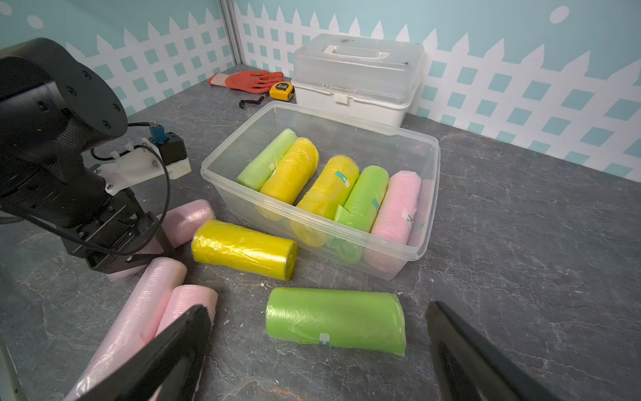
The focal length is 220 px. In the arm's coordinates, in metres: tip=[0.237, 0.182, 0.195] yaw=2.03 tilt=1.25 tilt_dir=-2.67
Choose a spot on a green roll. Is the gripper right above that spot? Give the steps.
Green roll: at (335, 319)
Where the gripper would land: (320, 387)
Offset right in the image: about 0.015 m
Offset up in the image: about 0.047 m
Image right, in the arm's axes = (cos(yaw), sin(yaw)) = (cos(2.03), sin(2.03)) = (-0.443, 0.896)
Image up, in the arm's axes = (-sin(yaw), cos(yaw)) = (-0.896, -0.443)
Move = offset right * image right + offset up * image up = 0.015 * (-0.443, 0.896) + 0.047 * (-0.896, -0.443) = (-0.049, -0.007) m
Target = tip + move = (0.237, 0.182) + (-0.049, -0.007) = (0.188, 0.175) m
Distance to move = sqrt((-0.049)^2 + (-0.007)^2) = 0.049 m
Lined up (within 0.02 m)? 0.049 >= 0.02, so no
